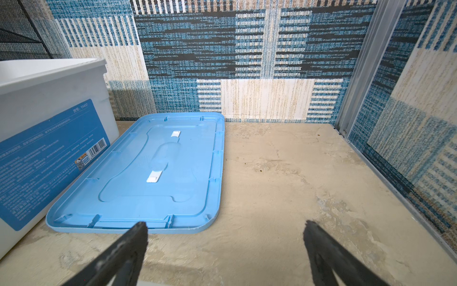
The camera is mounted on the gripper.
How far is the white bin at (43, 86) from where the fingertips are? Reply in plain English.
Straight-line range from the fingertips to the white bin at (43, 86): 11.9 in.
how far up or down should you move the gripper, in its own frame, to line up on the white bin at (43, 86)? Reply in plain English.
The gripper's vertical error to the white bin at (43, 86), expressed in its own frame, is 2.0 in up.
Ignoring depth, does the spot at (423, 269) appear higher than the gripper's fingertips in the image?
No.
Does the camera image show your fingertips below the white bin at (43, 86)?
Yes.
